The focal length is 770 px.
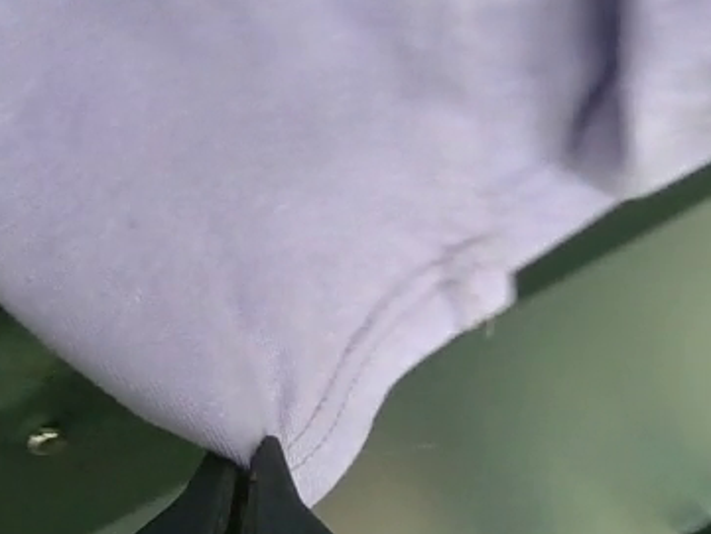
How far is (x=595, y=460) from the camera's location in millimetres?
364

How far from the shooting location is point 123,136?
5.38 inches

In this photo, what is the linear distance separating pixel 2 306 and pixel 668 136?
0.161 metres

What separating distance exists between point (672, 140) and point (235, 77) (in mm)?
118

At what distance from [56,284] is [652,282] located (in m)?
0.216

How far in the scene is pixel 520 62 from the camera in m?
0.177

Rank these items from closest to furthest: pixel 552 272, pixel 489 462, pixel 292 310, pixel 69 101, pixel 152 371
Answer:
pixel 69 101 < pixel 152 371 < pixel 292 310 < pixel 552 272 < pixel 489 462

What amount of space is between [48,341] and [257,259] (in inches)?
1.84

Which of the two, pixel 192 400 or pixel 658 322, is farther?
pixel 658 322

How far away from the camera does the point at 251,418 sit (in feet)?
0.502

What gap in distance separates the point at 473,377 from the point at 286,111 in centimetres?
13.5

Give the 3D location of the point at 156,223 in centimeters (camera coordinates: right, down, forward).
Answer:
(-3.8, -0.8, 14.8)

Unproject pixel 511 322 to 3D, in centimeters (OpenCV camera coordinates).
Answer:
(4.9, 1.8, 24.9)

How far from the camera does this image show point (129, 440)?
0.611 ft

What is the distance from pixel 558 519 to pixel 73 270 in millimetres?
320

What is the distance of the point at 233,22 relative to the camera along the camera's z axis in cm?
13.7

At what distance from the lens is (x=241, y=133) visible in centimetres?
15.0

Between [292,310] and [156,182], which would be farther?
[292,310]

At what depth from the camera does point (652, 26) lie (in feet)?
0.607

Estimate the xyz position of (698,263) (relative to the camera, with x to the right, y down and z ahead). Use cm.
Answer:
(12.4, -0.1, 29.4)

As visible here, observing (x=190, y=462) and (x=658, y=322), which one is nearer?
(x=190, y=462)

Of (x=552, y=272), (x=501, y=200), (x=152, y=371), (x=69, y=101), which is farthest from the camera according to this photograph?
(x=552, y=272)

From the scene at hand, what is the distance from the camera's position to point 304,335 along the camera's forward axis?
0.178 metres
